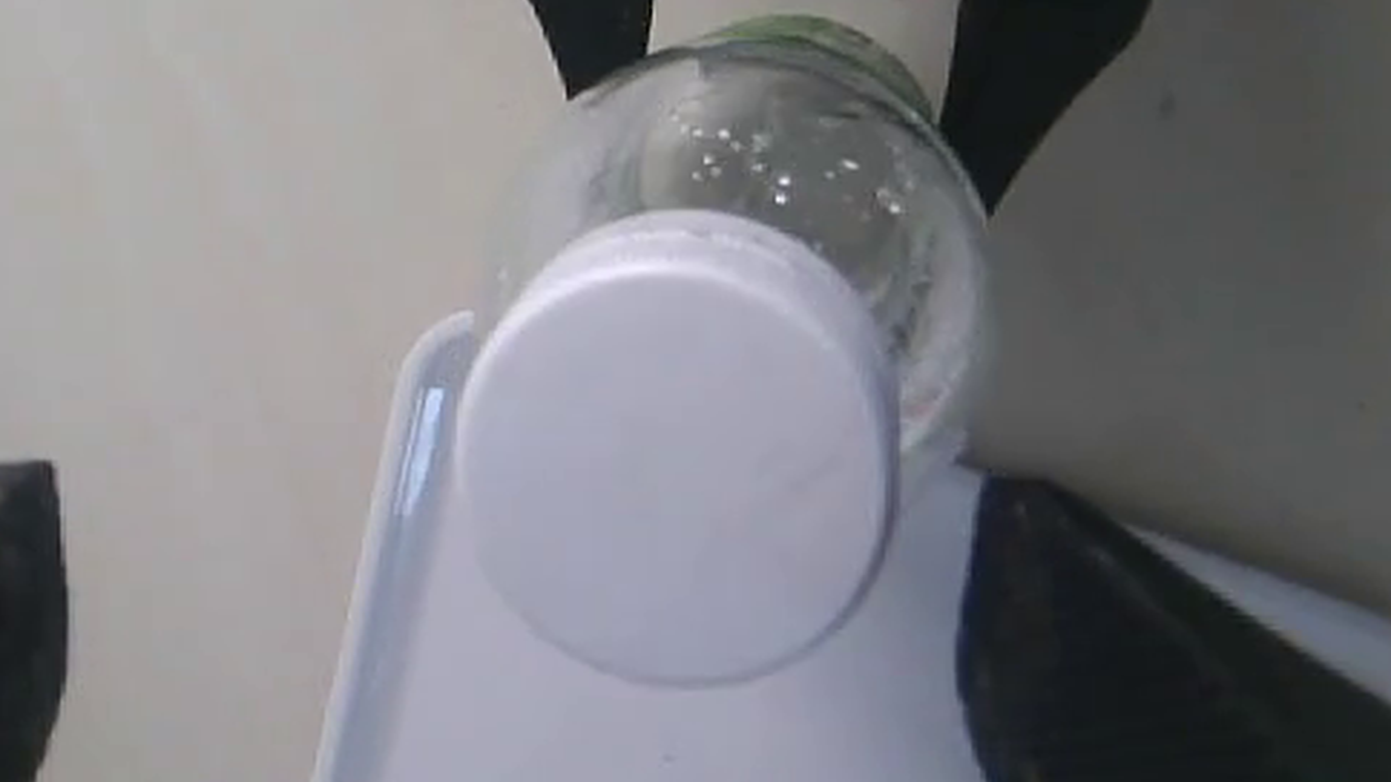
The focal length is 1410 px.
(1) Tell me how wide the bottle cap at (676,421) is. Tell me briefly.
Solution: Maybe 4cm.
